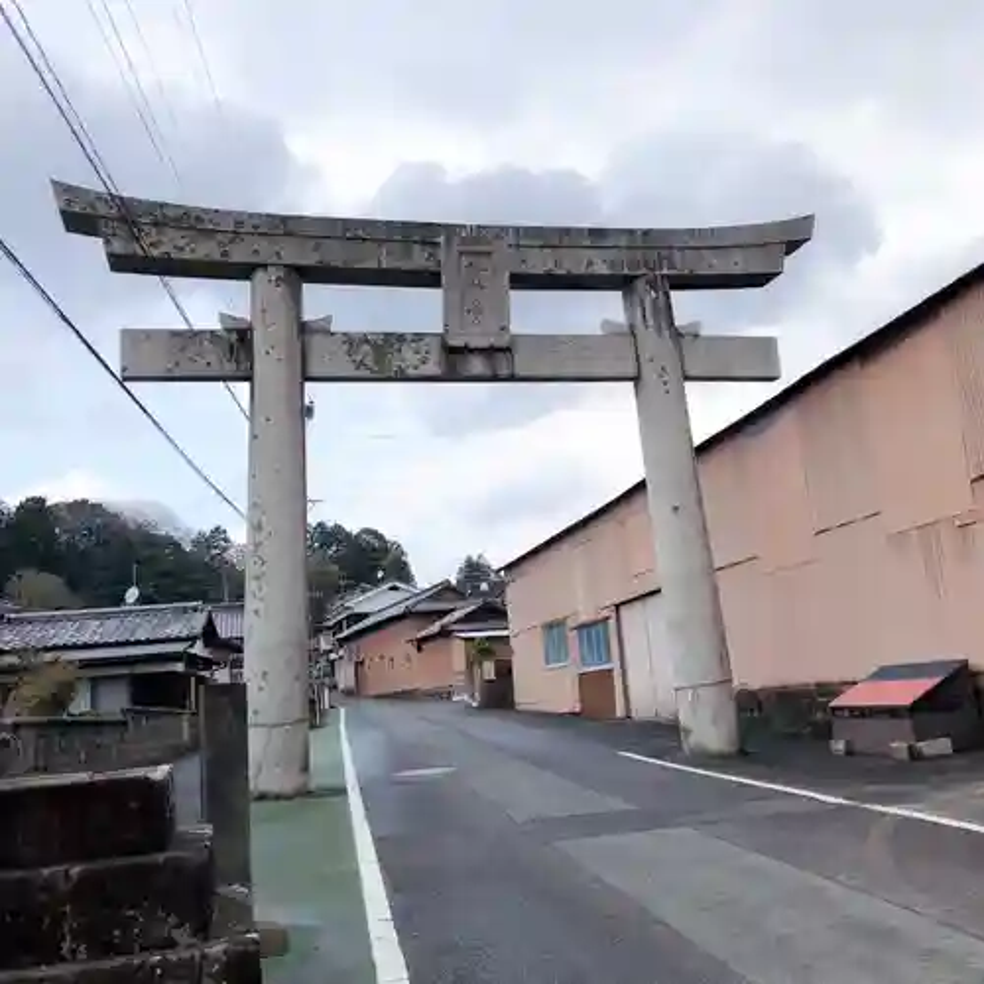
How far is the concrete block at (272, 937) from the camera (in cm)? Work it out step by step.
Edge pixels: (271, 920), (271, 958)
Physical size: about 20.1 cm
Size in the image = 958 - 920 = 38 px
Focal length: about 990 px
Distance = focal length * physical size / size in the image = 990 * 20.1 / 38 = 523.7 cm
